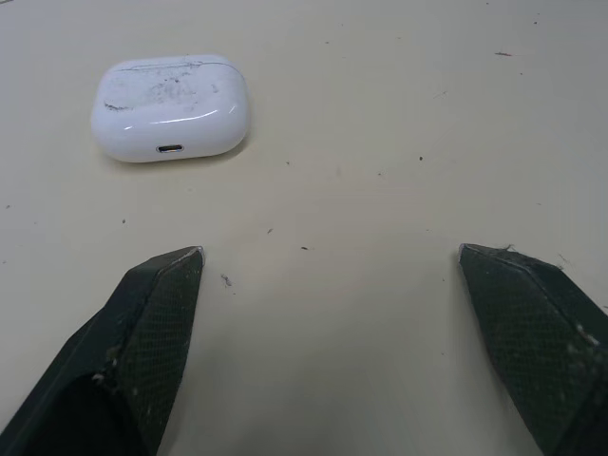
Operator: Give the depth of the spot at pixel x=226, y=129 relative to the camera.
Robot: 113 mm
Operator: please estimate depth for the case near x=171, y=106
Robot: 111 mm
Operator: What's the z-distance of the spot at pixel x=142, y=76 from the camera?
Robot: 118 mm
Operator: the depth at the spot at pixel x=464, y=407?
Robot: 86 mm
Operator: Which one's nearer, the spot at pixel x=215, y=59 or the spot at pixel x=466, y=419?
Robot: the spot at pixel x=466, y=419
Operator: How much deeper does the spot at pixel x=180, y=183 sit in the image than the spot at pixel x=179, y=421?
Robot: 37 mm
